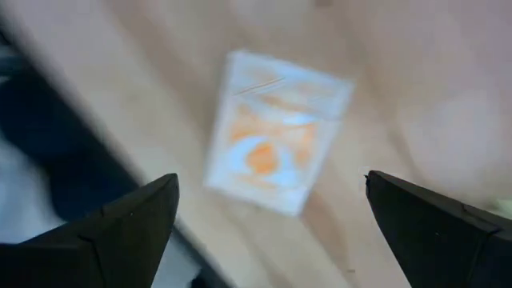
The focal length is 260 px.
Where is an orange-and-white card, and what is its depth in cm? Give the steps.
Pixel: (276, 132)
Endpoints: (216, 116), (328, 151)
Apparent size = √((328 - 216)² + (151 - 116)²) = 117 px
Real size ≈ 6.9 cm
Depth = focal length × real size / apparent size = 260 × 6.9 / 117 = 15.3 cm
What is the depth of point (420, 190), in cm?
8.5
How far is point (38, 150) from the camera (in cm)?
22.9
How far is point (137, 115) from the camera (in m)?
0.191
